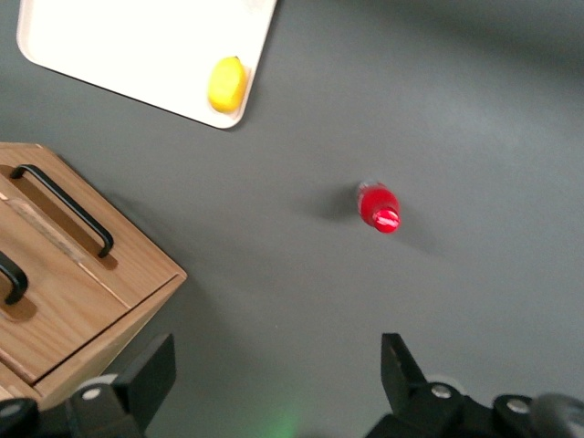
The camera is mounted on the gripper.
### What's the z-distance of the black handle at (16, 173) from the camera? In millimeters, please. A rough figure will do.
Roughly 475 mm.

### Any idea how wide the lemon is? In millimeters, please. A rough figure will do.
Roughly 54 mm.

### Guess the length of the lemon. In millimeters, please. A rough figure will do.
Roughly 80 mm.

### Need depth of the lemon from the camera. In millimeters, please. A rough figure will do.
Roughly 505 mm.

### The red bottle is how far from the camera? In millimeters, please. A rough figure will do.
Roughly 414 mm.

